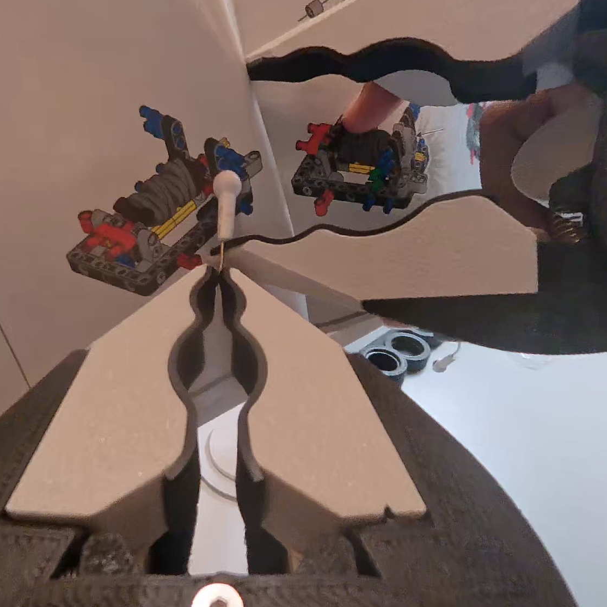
pixel <258, 365> observed depth (inches): 4
d(pixel <228, 314>, pixel <393, 130>) (inches): 5
far object pixel <551, 5> vs pixel <238, 128>: pixel <238, 128>
distance from camera to pixel <583, 417> (inches): 17
pixel <228, 314> range from camera (inches): 5
viewer distance to pixel <393, 130> (inches): 8
pixel <551, 5> to pixel <238, 128> straight line (inches): 3
